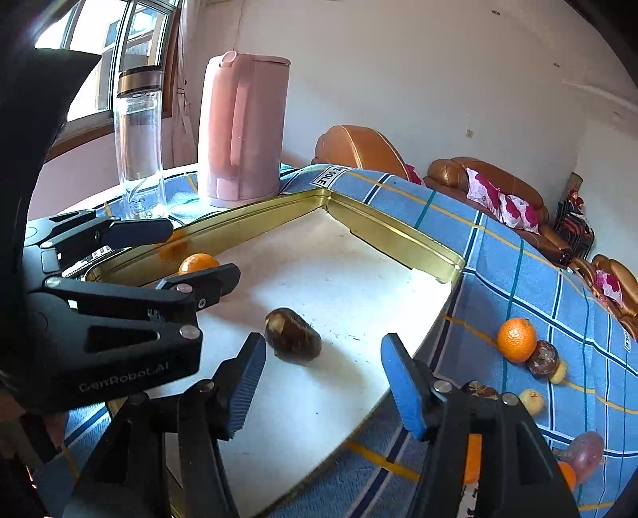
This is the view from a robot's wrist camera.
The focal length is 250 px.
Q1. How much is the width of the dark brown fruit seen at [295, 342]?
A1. 4 centimeters

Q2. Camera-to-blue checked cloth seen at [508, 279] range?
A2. 25 centimeters

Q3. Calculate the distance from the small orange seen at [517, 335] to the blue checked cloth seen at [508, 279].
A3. 11 centimeters

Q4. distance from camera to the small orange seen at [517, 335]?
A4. 17 centimeters

